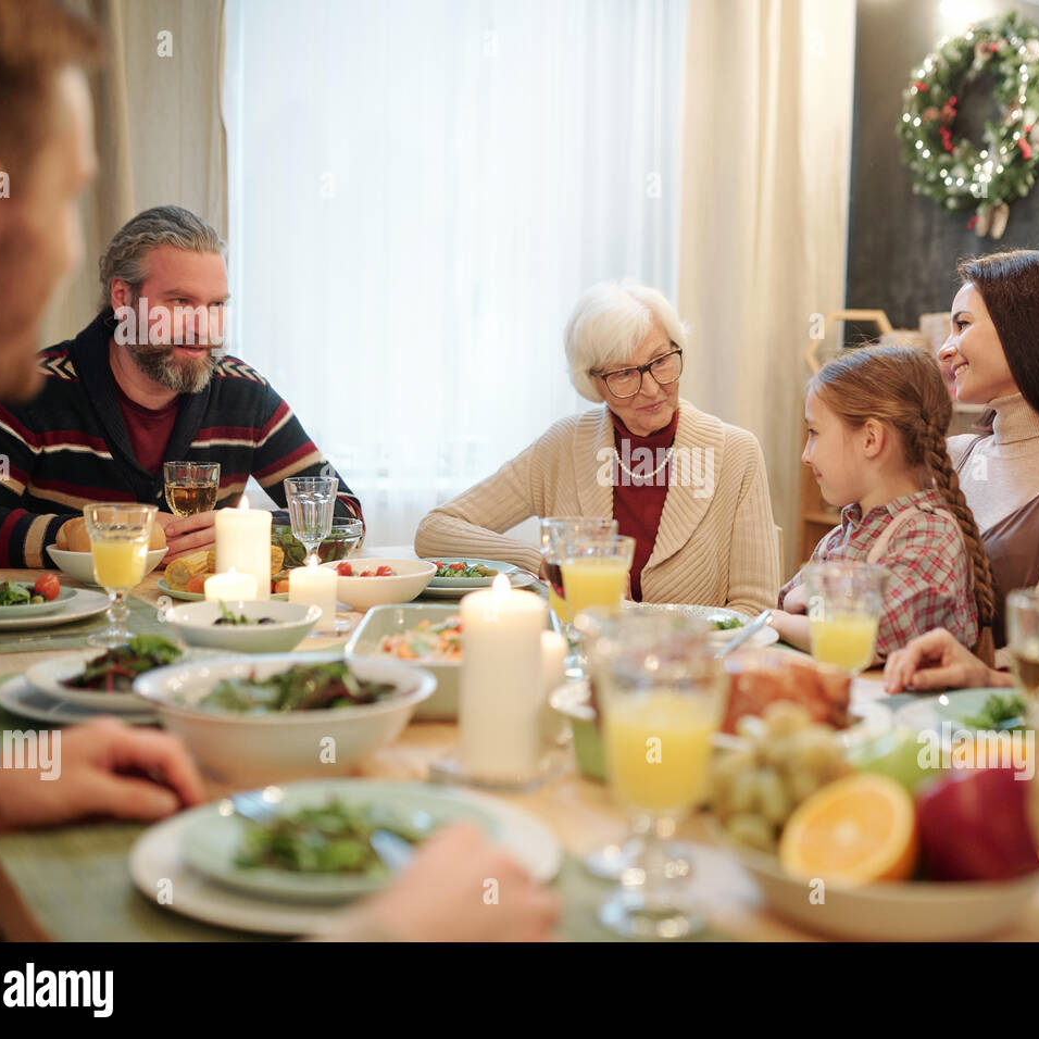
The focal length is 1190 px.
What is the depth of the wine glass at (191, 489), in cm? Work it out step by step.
Edges: (163, 489), (218, 489)
Physical size ≈ 11.1 cm
Apparent size = 218 - 163 = 55 px
Distance from the camera = focal length · physical size / apparent size = 1190 · 11.1 / 55 = 240.2 cm
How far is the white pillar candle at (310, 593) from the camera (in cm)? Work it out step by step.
Edges: (319, 564), (315, 628)
Physical size ≈ 10.6 cm
Apparent size = √((319 - 315)² + (628 - 564)²) = 64 px
Distance from the camera = focal length · physical size / apparent size = 1190 · 10.6 / 64 = 197.1 cm
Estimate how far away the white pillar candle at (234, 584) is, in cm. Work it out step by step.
Edges: (204, 588), (257, 583)
Physical size ≈ 8.6 cm
Apparent size = √((257 - 204)² + (588 - 583)²) = 53 px
Distance from the camera = focal length · physical size / apparent size = 1190 · 8.6 / 53 = 193.1 cm
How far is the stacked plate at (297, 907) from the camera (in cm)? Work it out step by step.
Edges: (144, 896), (523, 809)
Physical size ≈ 31.3 cm
Apparent size = √((523 - 144)² + (896 - 809)²) = 389 px
Distance from the camera = focal length · physical size / apparent size = 1190 · 31.3 / 389 = 95.8 cm
